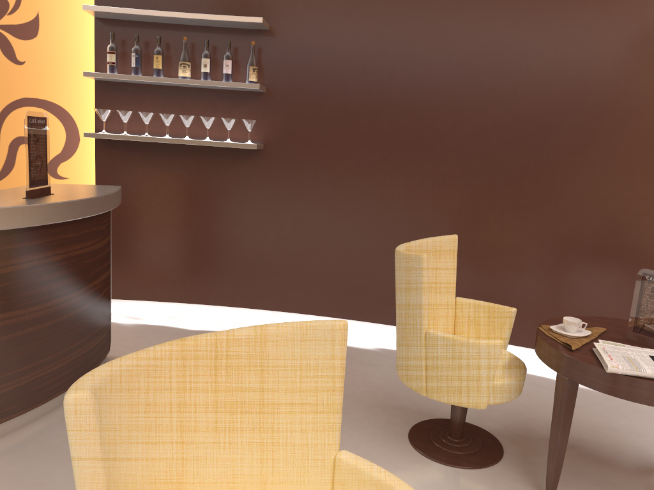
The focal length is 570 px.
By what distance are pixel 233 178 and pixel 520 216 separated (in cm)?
215

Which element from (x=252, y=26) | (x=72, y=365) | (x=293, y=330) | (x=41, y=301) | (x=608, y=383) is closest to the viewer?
(x=293, y=330)

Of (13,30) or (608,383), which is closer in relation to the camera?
(608,383)

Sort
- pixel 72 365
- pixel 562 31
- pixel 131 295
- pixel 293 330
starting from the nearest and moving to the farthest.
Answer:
pixel 293 330
pixel 72 365
pixel 562 31
pixel 131 295

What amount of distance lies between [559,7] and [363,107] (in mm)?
1442

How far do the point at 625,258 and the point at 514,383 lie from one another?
172 centimetres

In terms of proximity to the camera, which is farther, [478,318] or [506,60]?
[506,60]

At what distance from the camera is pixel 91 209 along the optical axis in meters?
2.94

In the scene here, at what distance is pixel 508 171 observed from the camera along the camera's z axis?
3.96 m

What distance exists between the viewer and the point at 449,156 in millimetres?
4065

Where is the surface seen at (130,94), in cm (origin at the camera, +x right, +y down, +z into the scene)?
(-148, -114, 427)

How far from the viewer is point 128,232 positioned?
446cm

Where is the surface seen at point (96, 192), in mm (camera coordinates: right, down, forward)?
(-1286, -294, 3164)

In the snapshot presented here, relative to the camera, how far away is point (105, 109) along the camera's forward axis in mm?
4105

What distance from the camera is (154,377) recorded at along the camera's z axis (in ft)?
4.14

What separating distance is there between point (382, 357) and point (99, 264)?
1969mm

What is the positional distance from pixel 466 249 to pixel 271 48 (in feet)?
6.78

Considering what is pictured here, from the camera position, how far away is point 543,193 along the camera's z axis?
12.8ft

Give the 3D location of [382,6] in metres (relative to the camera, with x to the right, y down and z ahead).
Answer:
(0.40, -1.69, 4.02)

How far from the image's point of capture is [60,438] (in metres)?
2.69

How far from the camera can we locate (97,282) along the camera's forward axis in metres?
3.20

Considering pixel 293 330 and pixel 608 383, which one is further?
pixel 608 383

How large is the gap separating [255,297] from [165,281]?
2.41 ft
